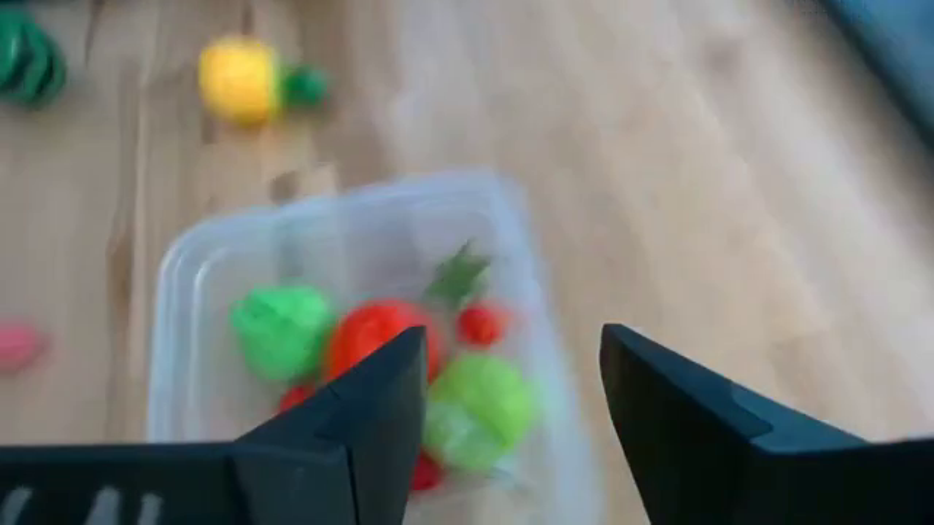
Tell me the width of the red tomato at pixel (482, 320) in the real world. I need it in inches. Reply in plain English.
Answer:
The red tomato at pixel (482, 320) is approximately 1.1 in in width.
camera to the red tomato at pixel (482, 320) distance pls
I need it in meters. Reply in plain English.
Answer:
The camera is separated from the red tomato at pixel (482, 320) by 0.265 m.
